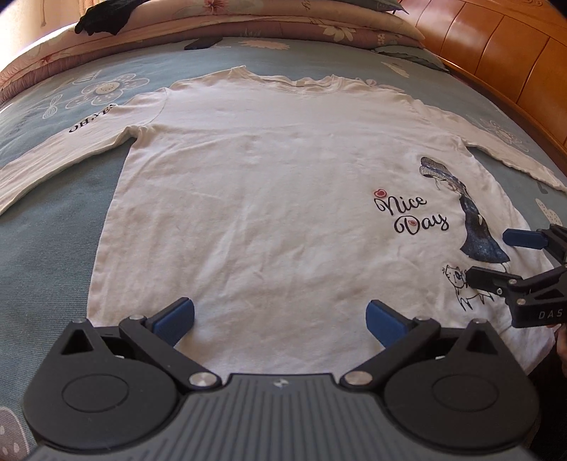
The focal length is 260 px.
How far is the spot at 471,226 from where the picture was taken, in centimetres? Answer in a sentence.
Relative to the camera, the spot at 471,226 sits at a depth of 21.6 cm.
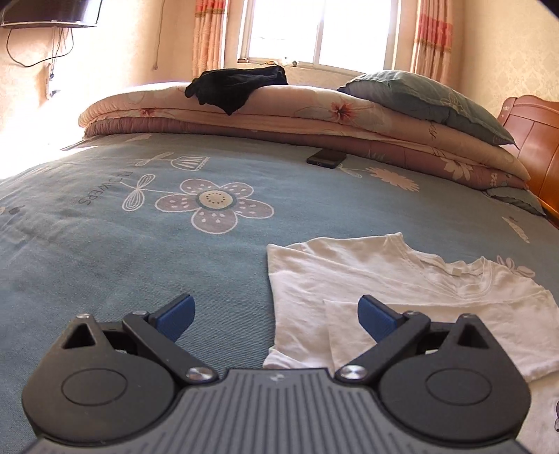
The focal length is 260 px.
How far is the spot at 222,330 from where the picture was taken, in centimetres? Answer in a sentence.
Relative to the camera, the spot at 222,330 sits at a depth of 19.5 cm.
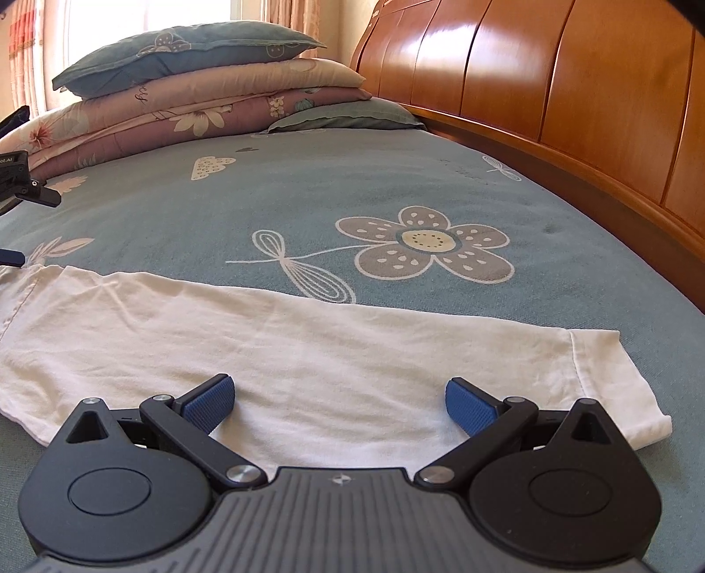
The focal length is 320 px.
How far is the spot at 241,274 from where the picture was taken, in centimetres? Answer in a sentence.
Relative to the camera, the spot at 241,274 sits at a depth of 22.2 cm.
